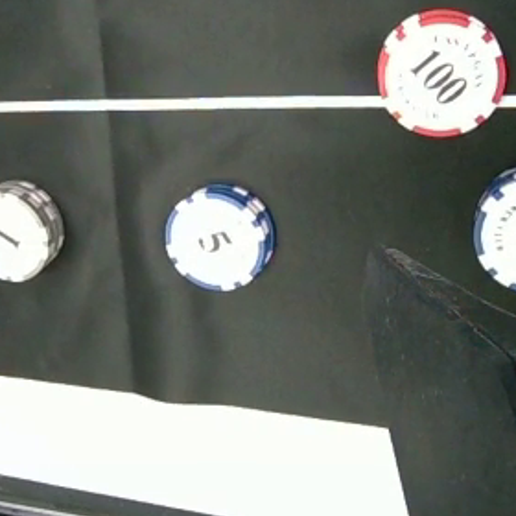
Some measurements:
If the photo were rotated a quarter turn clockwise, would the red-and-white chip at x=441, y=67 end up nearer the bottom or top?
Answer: bottom
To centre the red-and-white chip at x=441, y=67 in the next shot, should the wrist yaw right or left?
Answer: right
